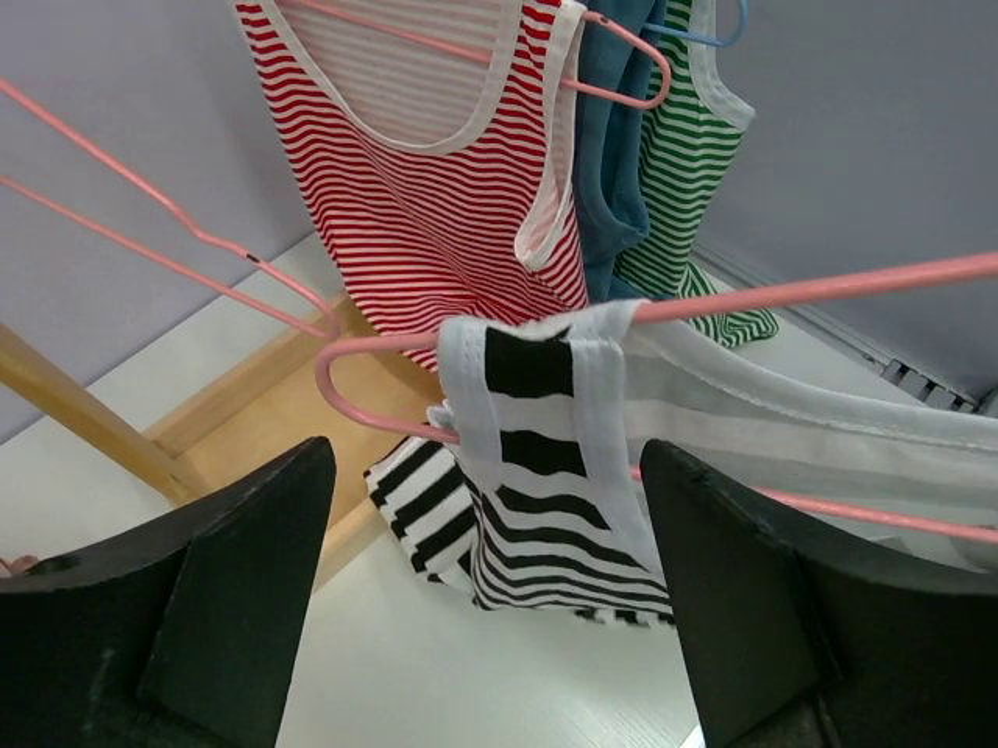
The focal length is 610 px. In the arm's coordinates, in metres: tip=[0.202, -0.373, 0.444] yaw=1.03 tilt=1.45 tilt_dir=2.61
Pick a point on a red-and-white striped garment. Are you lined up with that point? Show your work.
Red-and-white striped garment: at (448, 225)
Spot straight below the gripper: (527, 687)
Offset right in the picture ~ -0.059 m
Offset up in the picture ~ 0.335 m
Picture right, in the arm's axes = (cos(yaw), sin(yaw)) = (cos(1.03), sin(1.03)) = (0.515, 0.857)
Picture up, in the arm's axes = (-sin(yaw), cos(yaw)) = (-0.857, 0.515)
Move = offset right * picture right + offset up * picture up = -0.059 * (0.515, 0.857) + 0.335 * (-0.857, 0.515) = (-0.317, 0.122) m
New position = tip + move = (0.202, -0.373) + (-0.317, 0.122) = (-0.115, -0.251) m
Distance to move = sqrt((-0.317)**2 + 0.122**2) = 0.340 m
Lined up (within 0.02 m)? 0.340 >= 0.02, so no
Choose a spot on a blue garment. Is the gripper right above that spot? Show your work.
Blue garment: at (612, 209)
Spot straight below the gripper: (527, 687)
Offset right in the picture ~ 0.076 m
Offset up in the picture ~ 0.311 m
Picture right, in the arm's axes = (cos(yaw), sin(yaw)) = (cos(1.03), sin(1.03)) = (0.515, 0.857)
Picture up, in the arm's axes = (-sin(yaw), cos(yaw)) = (-0.857, 0.515)
Move = offset right * picture right + offset up * picture up = 0.076 * (0.515, 0.857) + 0.311 * (-0.857, 0.515) = (-0.227, 0.225) m
New position = tip + move = (0.202, -0.373) + (-0.227, 0.225) = (-0.025, -0.148) m
Distance to move = sqrt((-0.227)**2 + 0.225**2) = 0.320 m
Lined up (within 0.02 m)? 0.320 >= 0.02, so no
